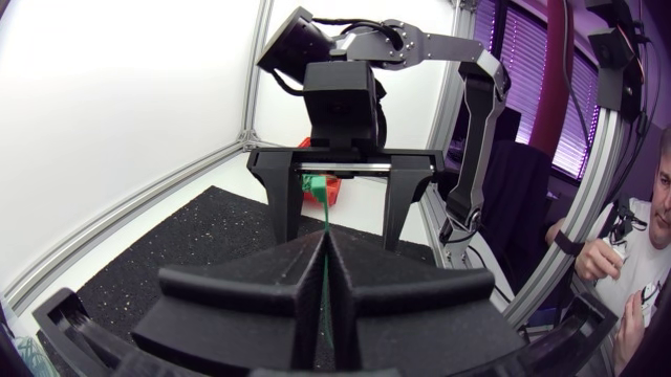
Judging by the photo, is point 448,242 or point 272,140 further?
point 272,140

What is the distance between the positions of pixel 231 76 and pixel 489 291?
0.878 meters

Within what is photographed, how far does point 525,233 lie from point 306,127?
1.258 meters

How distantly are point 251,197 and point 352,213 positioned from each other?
0.277 meters

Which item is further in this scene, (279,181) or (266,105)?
(266,105)

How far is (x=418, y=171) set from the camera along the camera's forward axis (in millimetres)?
173

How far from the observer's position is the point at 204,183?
62.4 centimetres

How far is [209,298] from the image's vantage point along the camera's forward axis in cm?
3.6

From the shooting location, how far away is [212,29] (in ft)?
1.842

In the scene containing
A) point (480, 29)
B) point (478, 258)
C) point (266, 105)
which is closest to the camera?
point (478, 258)

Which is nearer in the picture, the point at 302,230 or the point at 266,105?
the point at 302,230

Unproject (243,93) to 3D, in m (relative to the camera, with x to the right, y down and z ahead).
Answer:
(-0.321, -0.301, 0.859)

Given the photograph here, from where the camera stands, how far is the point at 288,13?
74.7cm

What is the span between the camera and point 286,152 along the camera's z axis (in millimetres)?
191

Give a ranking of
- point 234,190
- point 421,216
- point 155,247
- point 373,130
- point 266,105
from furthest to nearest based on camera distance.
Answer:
point 266,105 → point 421,216 → point 234,190 → point 155,247 → point 373,130

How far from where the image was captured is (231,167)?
761mm

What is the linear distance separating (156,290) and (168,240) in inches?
4.95

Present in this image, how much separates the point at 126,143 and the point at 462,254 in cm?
80.5

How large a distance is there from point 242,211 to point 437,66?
2.557ft

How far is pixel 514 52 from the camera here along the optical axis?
5.990 ft

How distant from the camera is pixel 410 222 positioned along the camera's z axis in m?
0.635

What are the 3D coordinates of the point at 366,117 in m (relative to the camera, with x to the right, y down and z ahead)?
(0.029, -0.037, 0.163)

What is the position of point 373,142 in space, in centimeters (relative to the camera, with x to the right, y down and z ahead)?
(3.6, -2.1, 17.4)
